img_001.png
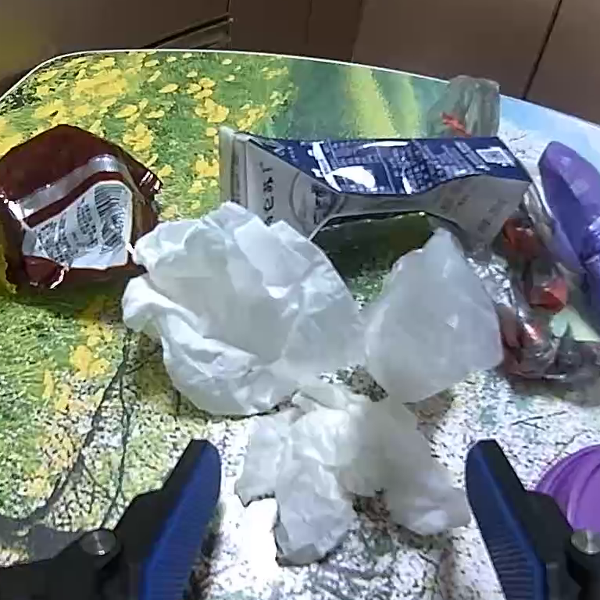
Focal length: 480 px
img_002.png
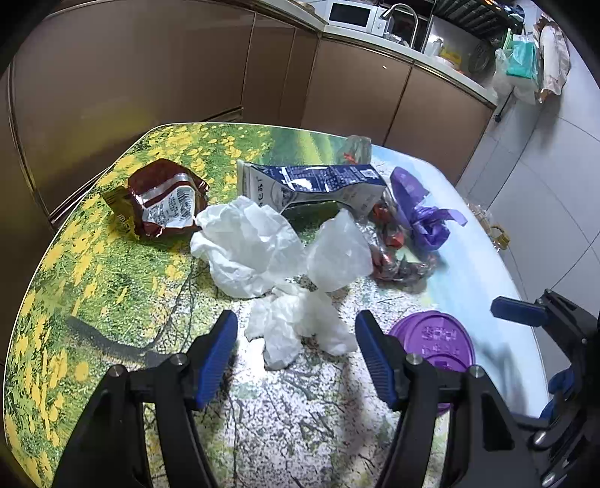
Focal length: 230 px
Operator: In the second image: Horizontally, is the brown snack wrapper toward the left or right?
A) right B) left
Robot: B)
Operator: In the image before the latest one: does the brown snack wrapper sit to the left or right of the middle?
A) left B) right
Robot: A)
